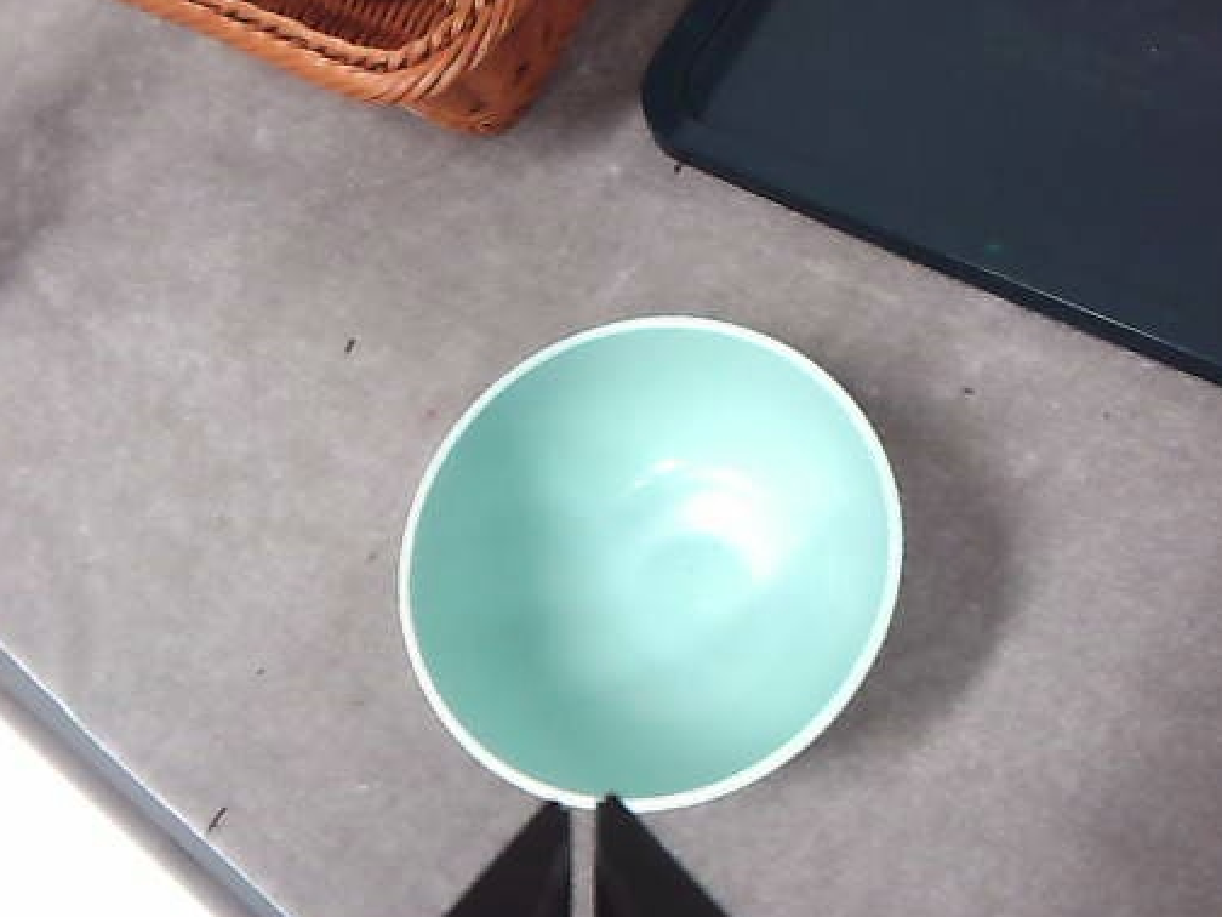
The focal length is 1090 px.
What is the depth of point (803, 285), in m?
0.320
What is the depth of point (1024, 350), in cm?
29.3
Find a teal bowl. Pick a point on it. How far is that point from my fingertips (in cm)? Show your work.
Where the fingertips would meet: pixel (585, 834), depth ≈ 12.3 cm
Teal bowl: pixel (653, 564), depth ≈ 30.3 cm
Forward = object depth − fingertip depth = 30.3 − 12.3 = 18.0 cm
Right of the fingertips ≈ 2.0 cm
Down from the fingertips ≈ -3.2 cm
Distance = √(forward² + right² + down²) = √(18.0² + 2.0² + (-3.2)²) = 18.4 cm
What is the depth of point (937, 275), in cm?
30.8
